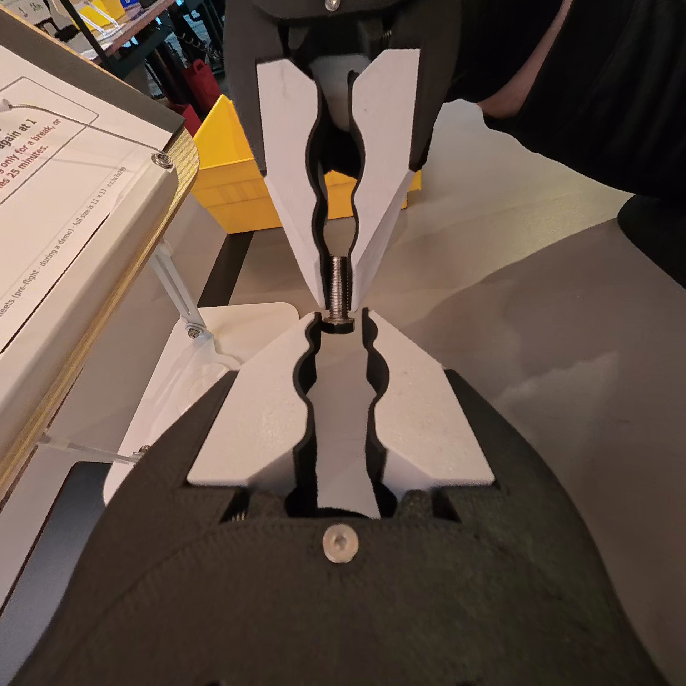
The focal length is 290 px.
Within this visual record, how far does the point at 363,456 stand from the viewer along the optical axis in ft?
0.781

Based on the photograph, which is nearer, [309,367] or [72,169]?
[309,367]

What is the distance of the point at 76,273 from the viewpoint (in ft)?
0.452

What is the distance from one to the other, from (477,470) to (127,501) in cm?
7.5

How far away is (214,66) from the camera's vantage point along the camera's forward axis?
3.151 metres

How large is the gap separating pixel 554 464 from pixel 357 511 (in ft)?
0.482

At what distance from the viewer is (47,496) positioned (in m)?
0.289

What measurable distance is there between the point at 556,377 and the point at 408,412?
0.718 ft

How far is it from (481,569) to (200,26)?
493.2cm

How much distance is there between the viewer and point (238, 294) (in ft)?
1.210

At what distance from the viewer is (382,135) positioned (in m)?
0.116

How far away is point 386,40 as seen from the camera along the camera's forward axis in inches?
4.39

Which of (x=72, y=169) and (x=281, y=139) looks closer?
(x=281, y=139)

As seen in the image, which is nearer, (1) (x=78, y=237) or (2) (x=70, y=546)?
(1) (x=78, y=237)

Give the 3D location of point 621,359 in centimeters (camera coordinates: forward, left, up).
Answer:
(22.8, -22.1, -1.3)

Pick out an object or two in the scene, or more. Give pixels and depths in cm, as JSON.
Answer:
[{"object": "hex nut", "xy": [337, 327], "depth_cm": 13.9}, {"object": "yellow bin", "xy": [230, 178], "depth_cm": 34.5}, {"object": "threaded steel bolt", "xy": [338, 282], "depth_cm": 13.7}, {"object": "grey table", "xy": [520, 334], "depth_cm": 25.8}]

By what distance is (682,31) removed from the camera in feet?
0.536

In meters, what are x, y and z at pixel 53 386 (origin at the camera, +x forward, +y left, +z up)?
(0.134, 0.135, -0.020)
